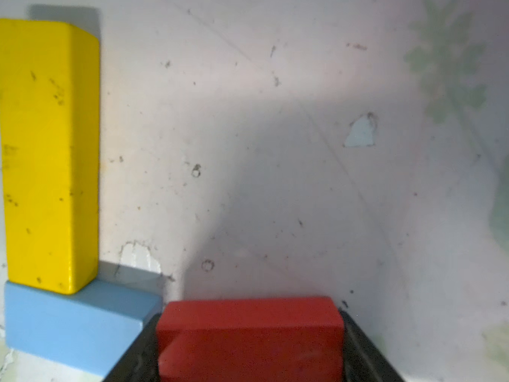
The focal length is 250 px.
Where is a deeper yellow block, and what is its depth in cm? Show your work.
Location: (47, 54)
Opposite edges: (47, 21), (47, 289)
Apparent size = 289 - 21 = 268 px
True size: about 8.9 cm
Depth = focal length * true size / apparent size = 250 * 8.9 / 268 = 8.3 cm
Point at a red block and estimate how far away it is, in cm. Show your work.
Location: (258, 347)
Opposite edges: (159, 346), (342, 346)
Apparent size = 342 - 159 = 183 px
True size: about 5.8 cm
Depth = focal length * true size / apparent size = 250 * 5.8 / 183 = 7.9 cm
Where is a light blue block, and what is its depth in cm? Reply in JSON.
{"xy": [80, 330], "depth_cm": 9.6}
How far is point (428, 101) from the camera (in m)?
0.08
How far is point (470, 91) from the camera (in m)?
0.08
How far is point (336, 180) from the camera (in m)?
0.09
